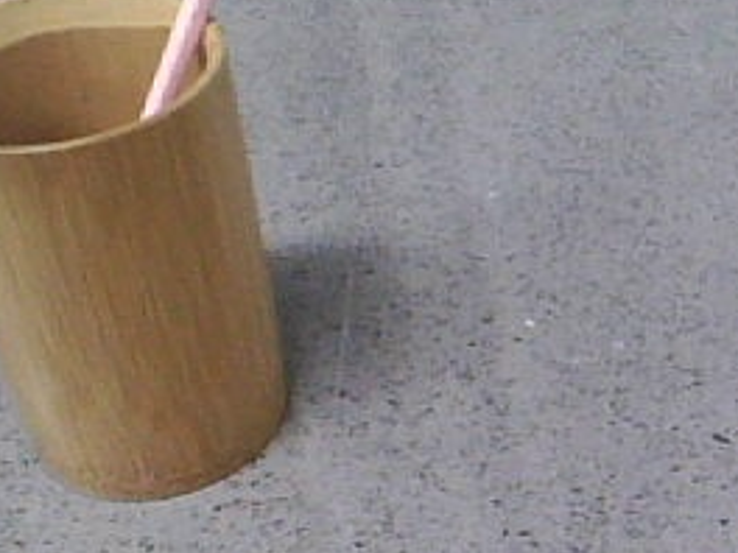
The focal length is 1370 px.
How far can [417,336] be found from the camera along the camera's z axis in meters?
0.465

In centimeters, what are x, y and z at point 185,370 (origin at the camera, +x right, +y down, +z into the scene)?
(-5.0, 2.6, 38.9)

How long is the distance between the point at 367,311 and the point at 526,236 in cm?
6.8

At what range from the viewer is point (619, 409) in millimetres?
431

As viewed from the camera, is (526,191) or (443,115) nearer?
(526,191)

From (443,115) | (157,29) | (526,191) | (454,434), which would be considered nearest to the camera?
(157,29)

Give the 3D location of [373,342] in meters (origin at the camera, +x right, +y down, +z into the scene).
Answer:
(0.001, 0.022, 0.464)

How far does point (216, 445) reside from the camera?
1.354ft

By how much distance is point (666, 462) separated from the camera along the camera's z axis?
41.1 cm

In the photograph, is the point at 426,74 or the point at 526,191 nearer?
the point at 526,191

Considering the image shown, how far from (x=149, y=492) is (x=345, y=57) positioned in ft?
0.818

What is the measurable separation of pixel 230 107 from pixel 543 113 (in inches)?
8.75

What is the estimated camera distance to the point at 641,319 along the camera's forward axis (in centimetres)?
46.2

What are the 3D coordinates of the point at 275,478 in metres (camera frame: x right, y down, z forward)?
(-0.028, 0.061, 0.421)

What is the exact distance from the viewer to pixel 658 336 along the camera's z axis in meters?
0.455

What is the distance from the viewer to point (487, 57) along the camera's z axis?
59.4cm

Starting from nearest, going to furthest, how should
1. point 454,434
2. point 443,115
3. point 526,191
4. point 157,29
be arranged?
point 157,29 → point 454,434 → point 526,191 → point 443,115

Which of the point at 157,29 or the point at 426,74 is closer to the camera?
the point at 157,29

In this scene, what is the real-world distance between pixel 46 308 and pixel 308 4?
304 millimetres

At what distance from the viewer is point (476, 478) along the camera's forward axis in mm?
414

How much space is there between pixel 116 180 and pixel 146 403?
7.5cm

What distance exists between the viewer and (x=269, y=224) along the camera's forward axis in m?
0.518

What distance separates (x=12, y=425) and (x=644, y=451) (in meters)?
0.198
